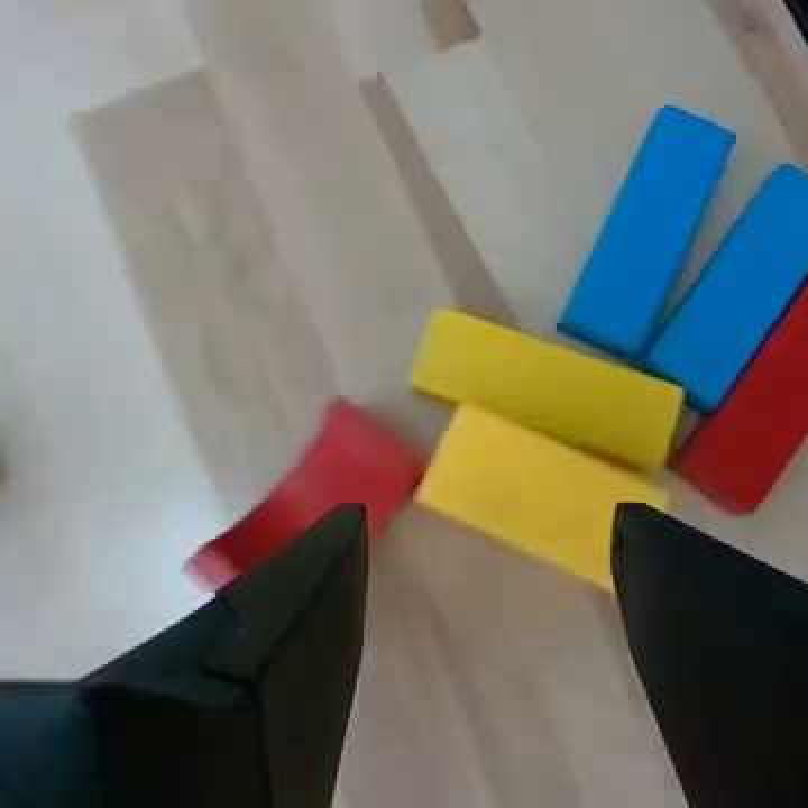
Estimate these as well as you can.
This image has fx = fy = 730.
Operator: Whether the yellow block near (530, 488) is to the gripper's right.
Robot: Yes
Operator: Looking down the gripper's axis, how far ahead of the tips is the yellow block near (530, 488)? Tell me briefly.
Robot: Still 72mm.
